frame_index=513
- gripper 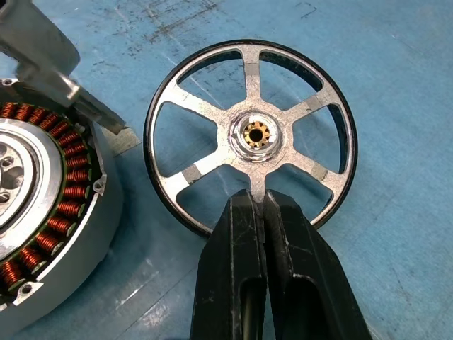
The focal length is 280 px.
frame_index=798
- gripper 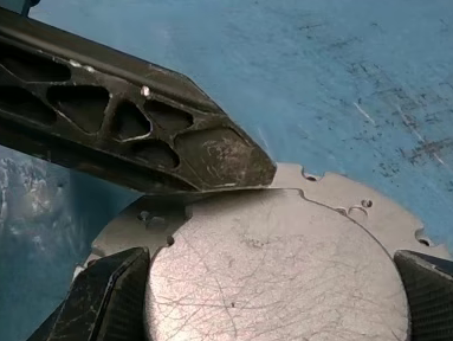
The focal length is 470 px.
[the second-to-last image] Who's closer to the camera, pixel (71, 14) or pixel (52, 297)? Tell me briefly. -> Looks like pixel (52, 297).
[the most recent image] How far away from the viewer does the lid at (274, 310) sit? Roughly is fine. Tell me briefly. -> 88 mm from the camera.
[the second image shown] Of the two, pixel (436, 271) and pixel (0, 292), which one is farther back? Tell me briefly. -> Pixel (0, 292) is further away.
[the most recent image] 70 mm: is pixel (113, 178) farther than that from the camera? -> yes
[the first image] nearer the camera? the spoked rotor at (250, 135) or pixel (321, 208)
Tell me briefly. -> the spoked rotor at (250, 135)
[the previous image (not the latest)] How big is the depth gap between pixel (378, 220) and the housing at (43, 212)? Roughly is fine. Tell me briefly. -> 31 mm behind.
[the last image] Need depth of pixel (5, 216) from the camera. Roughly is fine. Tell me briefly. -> Close to 159 mm.
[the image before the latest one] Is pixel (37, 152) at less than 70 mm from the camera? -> no
